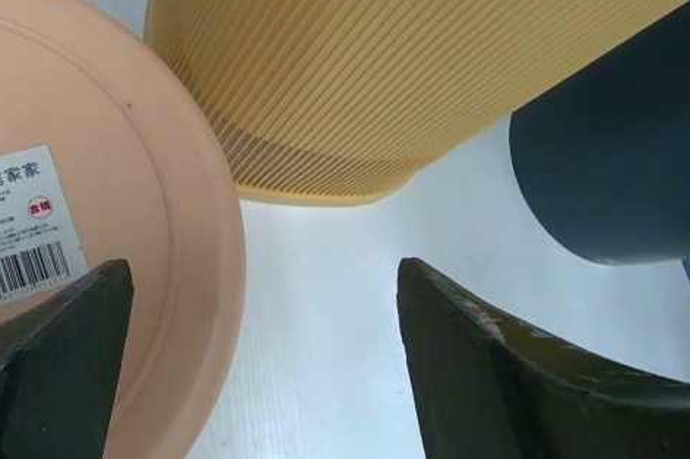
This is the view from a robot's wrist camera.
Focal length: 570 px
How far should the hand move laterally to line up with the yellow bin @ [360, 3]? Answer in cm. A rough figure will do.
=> 4 cm right
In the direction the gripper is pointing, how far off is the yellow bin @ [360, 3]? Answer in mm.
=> 129 mm
